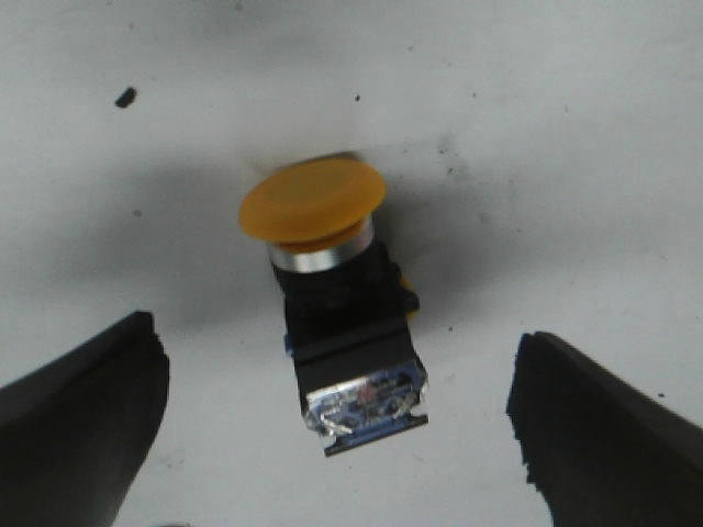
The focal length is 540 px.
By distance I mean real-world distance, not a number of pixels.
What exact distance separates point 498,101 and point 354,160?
0.046 metres

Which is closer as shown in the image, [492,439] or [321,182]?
[321,182]

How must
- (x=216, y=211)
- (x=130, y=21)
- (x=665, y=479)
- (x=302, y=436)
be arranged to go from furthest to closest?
(x=302, y=436) → (x=216, y=211) → (x=130, y=21) → (x=665, y=479)

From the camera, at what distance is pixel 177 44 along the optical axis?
13.9cm

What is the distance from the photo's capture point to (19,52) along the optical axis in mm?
133

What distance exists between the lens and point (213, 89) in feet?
0.474

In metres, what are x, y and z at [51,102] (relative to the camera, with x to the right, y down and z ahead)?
(-0.077, -0.035, 0.138)

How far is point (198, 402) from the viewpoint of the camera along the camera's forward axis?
0.176m

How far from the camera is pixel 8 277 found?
5.95 inches

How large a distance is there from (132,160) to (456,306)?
0.110 meters

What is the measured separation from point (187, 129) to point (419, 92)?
6.6cm

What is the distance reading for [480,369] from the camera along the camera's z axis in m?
0.193

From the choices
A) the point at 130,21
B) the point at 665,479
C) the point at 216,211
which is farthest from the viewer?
the point at 216,211

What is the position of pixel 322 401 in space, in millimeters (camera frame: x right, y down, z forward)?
(-8, 45, 148)

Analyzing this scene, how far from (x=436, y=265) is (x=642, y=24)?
9.4 cm

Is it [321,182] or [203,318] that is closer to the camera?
[321,182]

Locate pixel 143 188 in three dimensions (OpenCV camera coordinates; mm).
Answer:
(-58, -14, 150)

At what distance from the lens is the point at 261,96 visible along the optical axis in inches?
5.80

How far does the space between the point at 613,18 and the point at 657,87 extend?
0.090 ft

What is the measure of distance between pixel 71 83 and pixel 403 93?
0.287 feet

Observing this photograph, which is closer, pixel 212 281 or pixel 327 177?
pixel 327 177

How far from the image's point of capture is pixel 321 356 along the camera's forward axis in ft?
0.483

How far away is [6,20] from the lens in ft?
0.428
